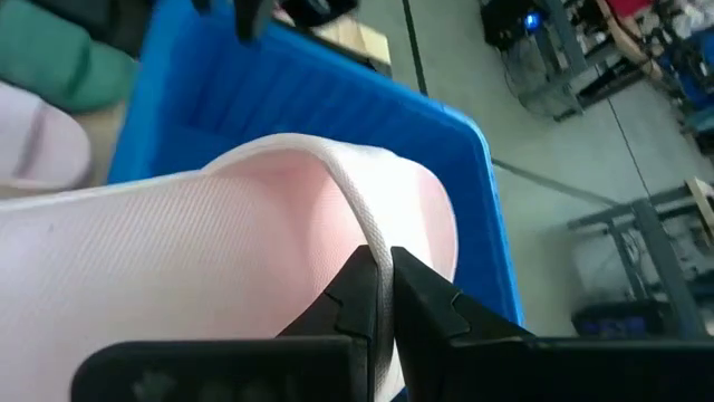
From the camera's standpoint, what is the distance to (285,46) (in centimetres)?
39.5

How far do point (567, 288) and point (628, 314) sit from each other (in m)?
0.395

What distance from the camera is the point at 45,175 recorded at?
0.377m

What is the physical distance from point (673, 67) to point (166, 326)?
406.6 cm

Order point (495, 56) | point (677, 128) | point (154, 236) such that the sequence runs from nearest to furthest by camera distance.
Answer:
1. point (154, 236)
2. point (495, 56)
3. point (677, 128)

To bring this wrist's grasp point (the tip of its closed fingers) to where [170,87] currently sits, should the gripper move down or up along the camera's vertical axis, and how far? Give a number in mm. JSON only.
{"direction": "up", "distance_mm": 123}

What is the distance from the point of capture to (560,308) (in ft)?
7.837

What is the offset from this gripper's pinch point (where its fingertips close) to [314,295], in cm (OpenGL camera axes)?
(-2.6, -1.8, -2.9)

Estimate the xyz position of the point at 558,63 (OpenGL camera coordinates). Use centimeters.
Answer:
(180.5, 120.7, -319.1)

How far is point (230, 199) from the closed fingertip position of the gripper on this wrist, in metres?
0.062

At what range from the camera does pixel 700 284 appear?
2253 millimetres

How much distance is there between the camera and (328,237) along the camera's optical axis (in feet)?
0.455

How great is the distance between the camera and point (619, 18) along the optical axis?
2.757 metres

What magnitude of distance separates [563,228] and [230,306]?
124.86 inches

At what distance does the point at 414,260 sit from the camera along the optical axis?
0.092m

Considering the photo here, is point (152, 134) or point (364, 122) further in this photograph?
point (364, 122)

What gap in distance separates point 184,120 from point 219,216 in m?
0.411

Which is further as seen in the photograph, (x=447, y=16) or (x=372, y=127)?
(x=447, y=16)

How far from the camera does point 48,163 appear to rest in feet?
1.249

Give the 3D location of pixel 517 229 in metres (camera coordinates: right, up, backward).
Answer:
(1.111, -0.204, -2.478)

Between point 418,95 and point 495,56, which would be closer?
point 418,95

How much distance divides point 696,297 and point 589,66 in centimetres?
181.1

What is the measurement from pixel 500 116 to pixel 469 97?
1.206 feet

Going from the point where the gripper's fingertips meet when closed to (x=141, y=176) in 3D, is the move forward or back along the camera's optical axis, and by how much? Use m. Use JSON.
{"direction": "forward", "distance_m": 0.149}

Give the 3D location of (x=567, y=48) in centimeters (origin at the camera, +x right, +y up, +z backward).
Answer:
(172.3, 122.2, -291.5)

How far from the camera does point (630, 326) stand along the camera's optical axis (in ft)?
7.050

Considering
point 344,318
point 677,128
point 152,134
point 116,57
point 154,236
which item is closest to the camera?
point 344,318
